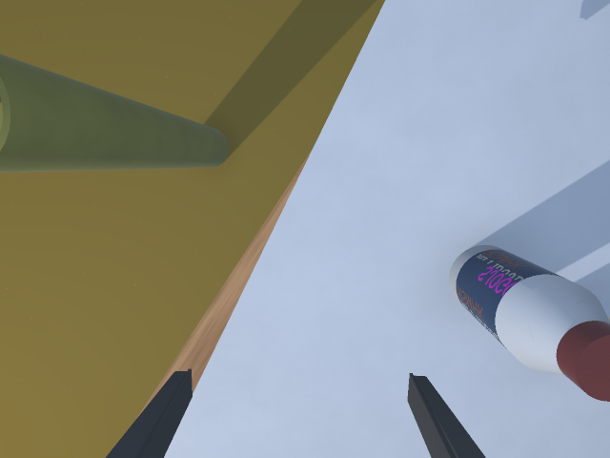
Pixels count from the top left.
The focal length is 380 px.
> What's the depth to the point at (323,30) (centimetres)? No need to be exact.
81 cm
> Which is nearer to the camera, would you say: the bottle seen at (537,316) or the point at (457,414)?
the bottle seen at (537,316)
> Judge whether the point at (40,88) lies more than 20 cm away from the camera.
yes
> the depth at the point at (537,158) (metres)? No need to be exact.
0.26 m
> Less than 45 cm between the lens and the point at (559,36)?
yes
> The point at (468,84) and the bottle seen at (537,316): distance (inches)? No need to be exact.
6 in
